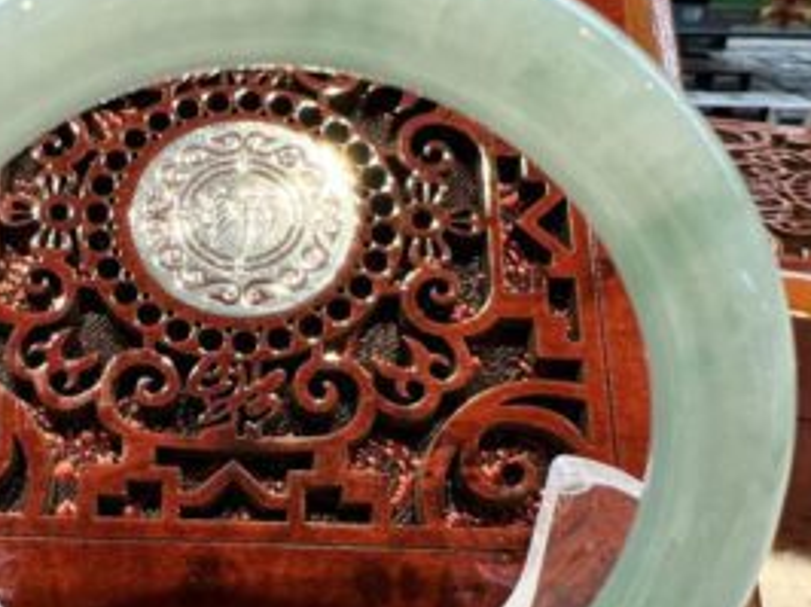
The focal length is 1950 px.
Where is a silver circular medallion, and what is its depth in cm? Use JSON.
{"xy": [245, 218], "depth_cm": 24.4}
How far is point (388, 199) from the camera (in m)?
0.25
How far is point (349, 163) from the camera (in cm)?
24.9
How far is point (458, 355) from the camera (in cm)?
24.4
